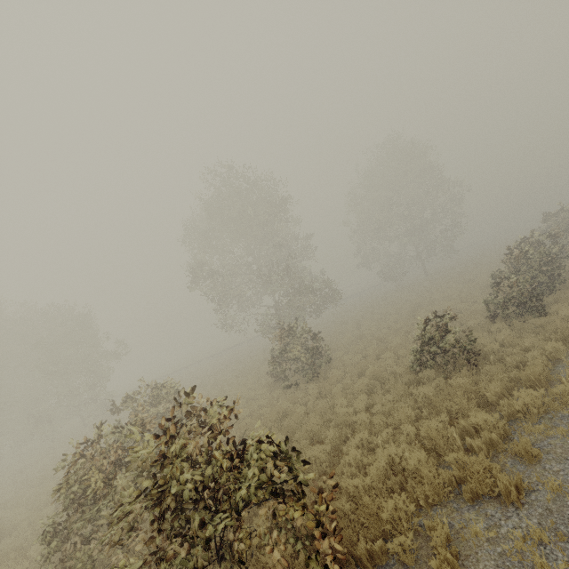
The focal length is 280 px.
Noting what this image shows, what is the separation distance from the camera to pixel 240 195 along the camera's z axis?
2547 centimetres

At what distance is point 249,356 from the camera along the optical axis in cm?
3122

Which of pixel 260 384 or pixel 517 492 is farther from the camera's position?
pixel 260 384

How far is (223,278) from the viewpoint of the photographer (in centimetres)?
2592

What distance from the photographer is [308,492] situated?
6629 mm

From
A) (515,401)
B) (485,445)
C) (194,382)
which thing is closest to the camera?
(485,445)

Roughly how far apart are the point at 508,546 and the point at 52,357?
31570 mm

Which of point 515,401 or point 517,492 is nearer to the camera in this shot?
point 517,492

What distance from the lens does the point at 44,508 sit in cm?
1226

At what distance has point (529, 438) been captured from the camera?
600 cm

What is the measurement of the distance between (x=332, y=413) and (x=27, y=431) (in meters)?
29.4

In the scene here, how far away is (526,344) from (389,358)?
5131mm

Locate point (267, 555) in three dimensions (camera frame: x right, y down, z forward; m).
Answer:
(-0.31, 4.87, 5.12)

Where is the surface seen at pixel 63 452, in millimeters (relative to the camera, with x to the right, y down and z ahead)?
(-16114, 12223, 20750)

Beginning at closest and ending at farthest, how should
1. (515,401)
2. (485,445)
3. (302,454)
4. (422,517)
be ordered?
1. (422,517)
2. (485,445)
3. (515,401)
4. (302,454)

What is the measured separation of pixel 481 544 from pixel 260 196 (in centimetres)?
2466

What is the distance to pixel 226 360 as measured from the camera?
34750 millimetres

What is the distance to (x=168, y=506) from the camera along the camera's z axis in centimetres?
409

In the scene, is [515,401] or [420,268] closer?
[515,401]

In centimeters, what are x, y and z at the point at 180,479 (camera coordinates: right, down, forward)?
(-142, 266, 388)

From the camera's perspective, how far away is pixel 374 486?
5.91 meters
